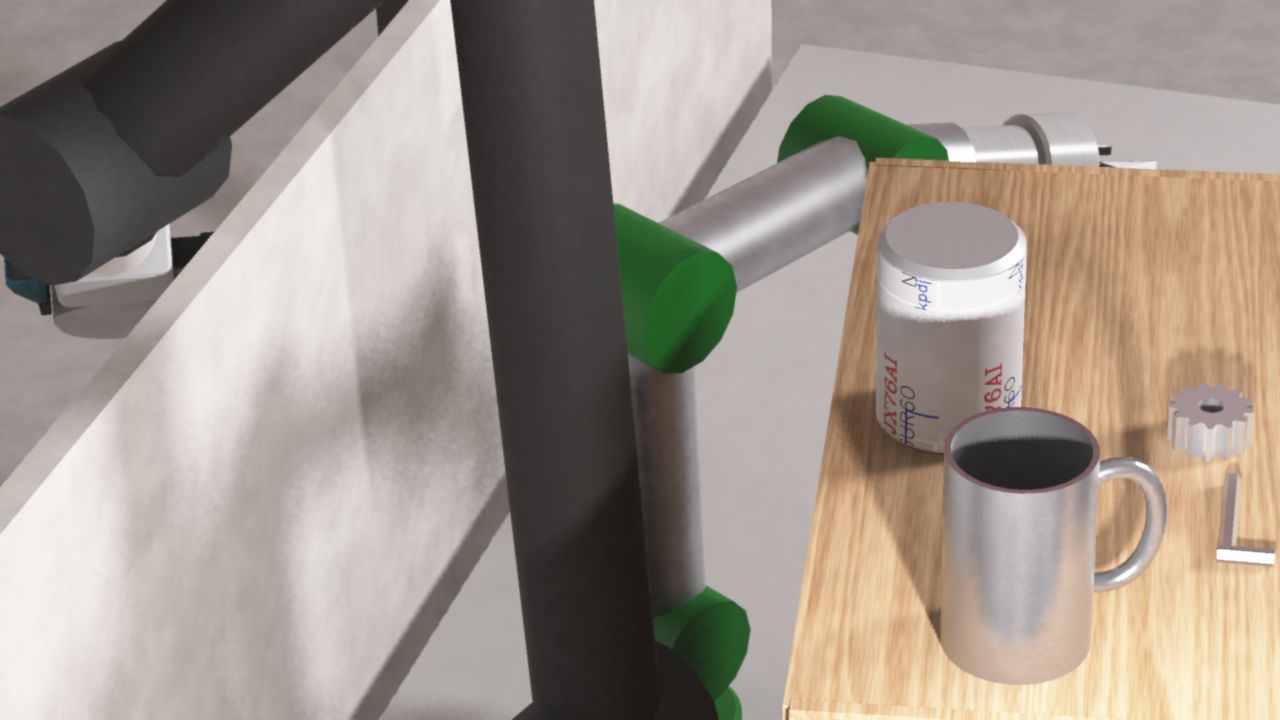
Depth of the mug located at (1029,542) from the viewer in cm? Approximately 159 centimetres.
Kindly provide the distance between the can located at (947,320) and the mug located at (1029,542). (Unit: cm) Roughly 19 centimetres in a straight line.
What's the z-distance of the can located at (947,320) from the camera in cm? It's 175 centimetres away.
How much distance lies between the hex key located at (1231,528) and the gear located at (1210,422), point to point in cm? My estimate is 8 centimetres.
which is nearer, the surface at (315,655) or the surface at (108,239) That's the surface at (108,239).
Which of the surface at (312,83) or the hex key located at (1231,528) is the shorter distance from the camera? Should be the hex key located at (1231,528).
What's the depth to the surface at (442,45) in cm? Its depth is about 236 centimetres.
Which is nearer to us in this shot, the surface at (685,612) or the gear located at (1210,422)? That's the gear located at (1210,422).
